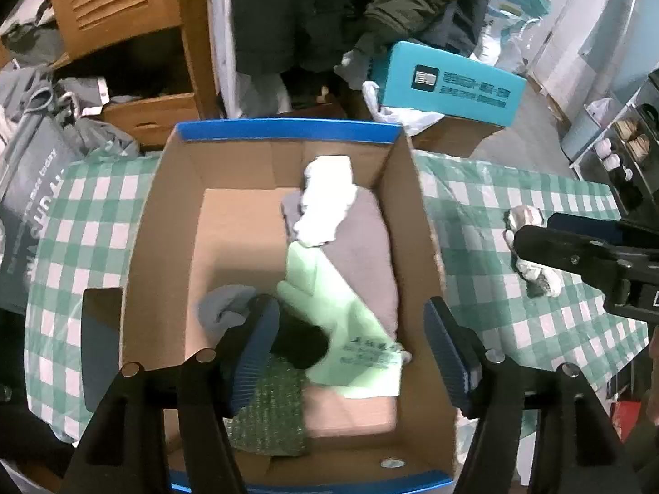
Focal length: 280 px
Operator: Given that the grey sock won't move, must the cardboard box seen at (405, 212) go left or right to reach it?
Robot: left
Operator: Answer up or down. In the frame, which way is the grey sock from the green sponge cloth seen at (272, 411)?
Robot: up
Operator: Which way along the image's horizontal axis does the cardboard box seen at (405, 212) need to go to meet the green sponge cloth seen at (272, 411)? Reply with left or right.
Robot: left
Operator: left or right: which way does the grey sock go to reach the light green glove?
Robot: right
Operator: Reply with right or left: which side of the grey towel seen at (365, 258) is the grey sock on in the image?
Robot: left
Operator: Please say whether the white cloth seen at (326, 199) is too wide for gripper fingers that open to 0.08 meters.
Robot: no
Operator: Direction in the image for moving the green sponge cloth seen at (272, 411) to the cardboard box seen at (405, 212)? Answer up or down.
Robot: up
